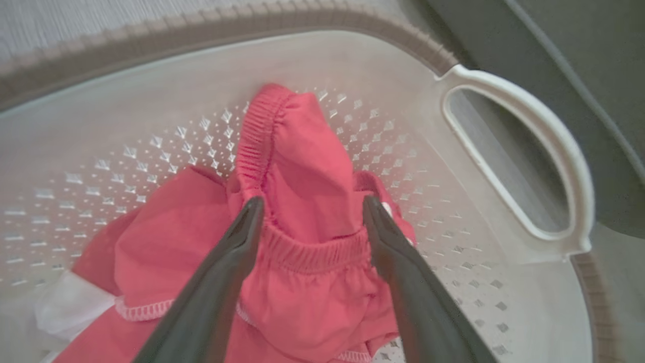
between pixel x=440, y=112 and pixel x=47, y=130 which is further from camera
Pixel x=440, y=112.
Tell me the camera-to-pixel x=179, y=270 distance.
About 14.7cm.
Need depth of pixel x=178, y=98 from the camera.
About 12.1cm.
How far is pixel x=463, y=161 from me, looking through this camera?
About 15.1cm.
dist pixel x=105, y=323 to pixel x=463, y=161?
About 21.9cm.
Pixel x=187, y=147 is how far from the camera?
About 14.9cm.
